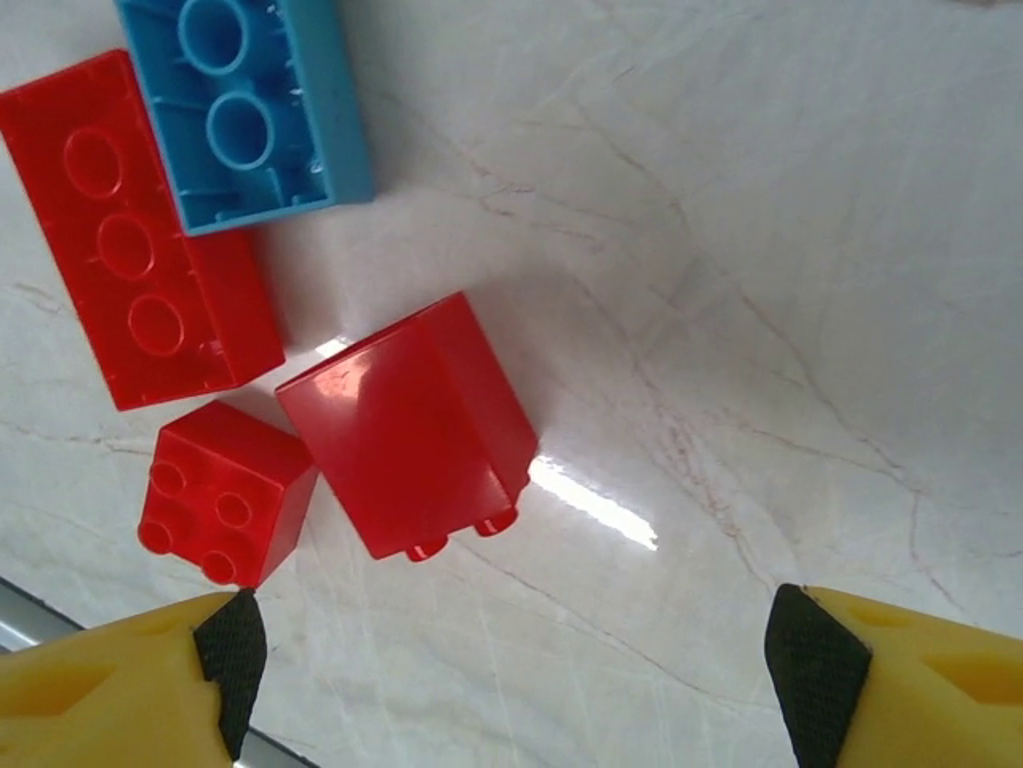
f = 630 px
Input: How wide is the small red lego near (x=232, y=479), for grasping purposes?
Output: 0.036 m
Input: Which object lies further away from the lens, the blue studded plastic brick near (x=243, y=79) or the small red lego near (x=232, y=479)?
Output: the small red lego
